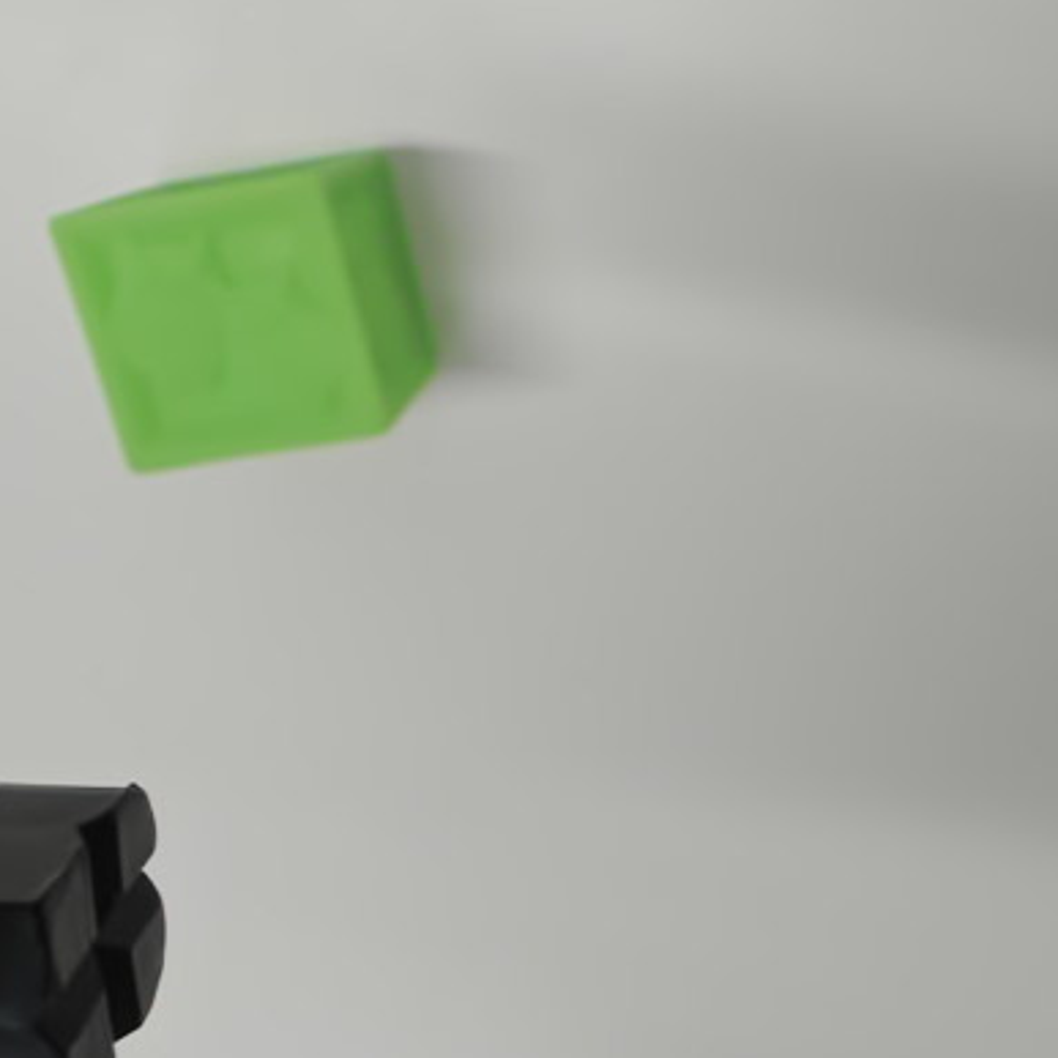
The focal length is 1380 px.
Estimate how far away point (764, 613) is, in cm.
35.3
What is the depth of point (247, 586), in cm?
35.2
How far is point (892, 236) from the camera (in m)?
0.33
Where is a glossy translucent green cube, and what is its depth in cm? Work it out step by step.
Pixel: (255, 318)
Edges: (94, 350), (417, 276)
Apparent size = √((417 - 94)² + (350 - 276)²) = 331 px
True size ≈ 7.1 cm
Depth = focal length × true size / apparent size = 1380 × 7.1 / 331 = 29.6 cm
